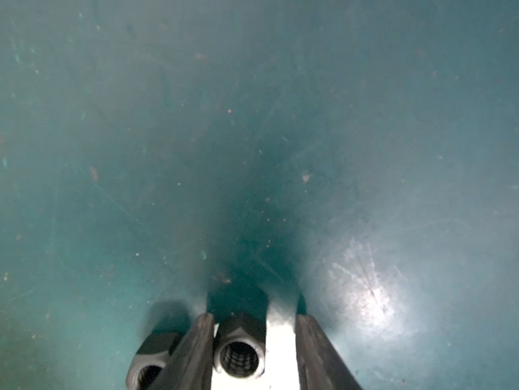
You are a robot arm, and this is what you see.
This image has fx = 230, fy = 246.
the larger silver nut at (x=239, y=342) - width (inches)	0.8
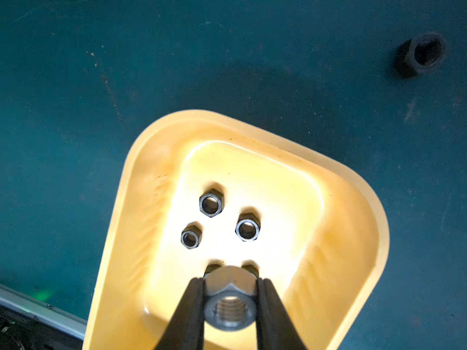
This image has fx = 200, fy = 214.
the shiny silver nut at (x=230, y=278) - width (inches)	0.4
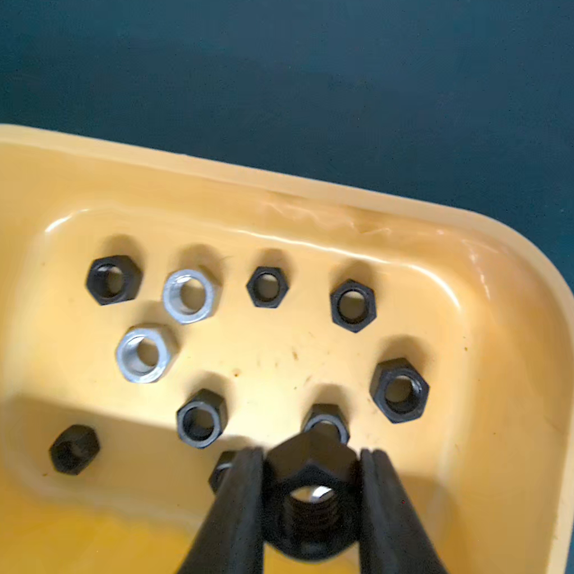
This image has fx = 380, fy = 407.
the silver nut at (x=140, y=370) - width (inches)	1.1
